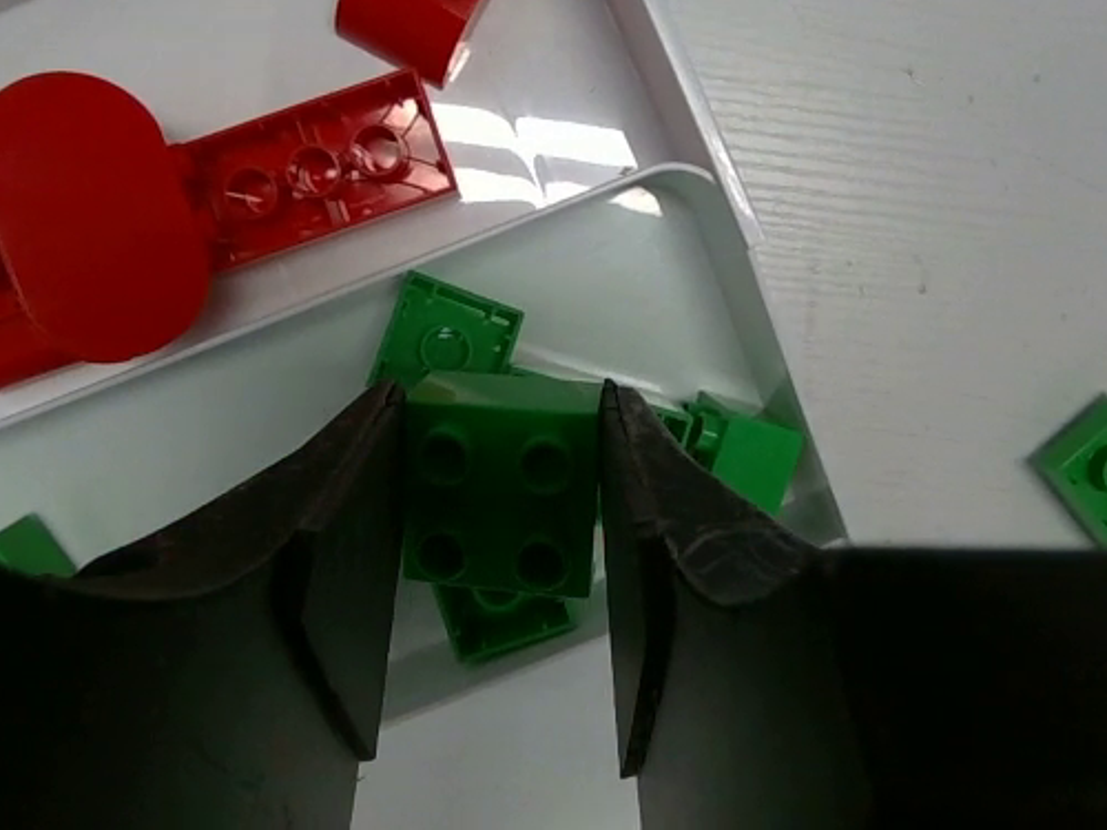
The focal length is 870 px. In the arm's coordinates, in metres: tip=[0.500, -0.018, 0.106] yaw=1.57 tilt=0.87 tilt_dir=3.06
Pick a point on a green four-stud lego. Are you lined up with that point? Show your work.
Green four-stud lego: pixel (501, 488)
Going straight down, the gripper lands at: (505, 404)
Gap right in the picture ≈ -0.002 m
Gap up in the picture ≈ -0.011 m
Picture right, in the arm's axes = (cos(yaw), sin(yaw)) = (cos(1.57), sin(1.57)) = (0.001, 1.000)
Picture up, in the arm's axes = (-sin(yaw), cos(yaw)) = (-1.000, 0.001)
Move = gap right · picture right + gap up · picture up = -0.002 · (0.001, 1.000) + (-0.011) · (-1.000, 0.001) = (0.011, -0.002) m
Target = tip + move = (0.500, -0.018) + (0.011, -0.002) = (0.511, -0.020) m
Distance to move = √(0.011² + (-0.002)²) = 0.011 m
Lined up (within 0.02 m)? 0.011 < 0.02, so yes
